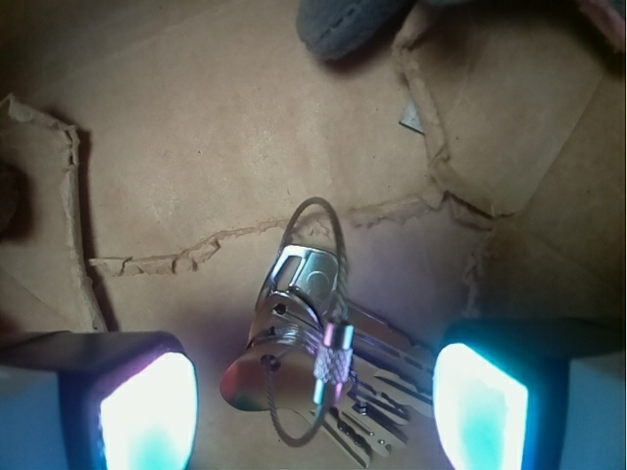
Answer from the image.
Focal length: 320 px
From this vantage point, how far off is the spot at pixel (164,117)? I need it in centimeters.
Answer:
~8.8 cm
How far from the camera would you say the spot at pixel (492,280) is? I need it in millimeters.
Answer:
~80 mm
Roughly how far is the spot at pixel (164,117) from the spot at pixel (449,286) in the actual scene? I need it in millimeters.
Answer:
~90 mm
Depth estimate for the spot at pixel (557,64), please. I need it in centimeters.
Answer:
~7.1 cm
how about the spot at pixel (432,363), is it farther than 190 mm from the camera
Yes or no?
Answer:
No
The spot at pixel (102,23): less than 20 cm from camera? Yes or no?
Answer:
Yes
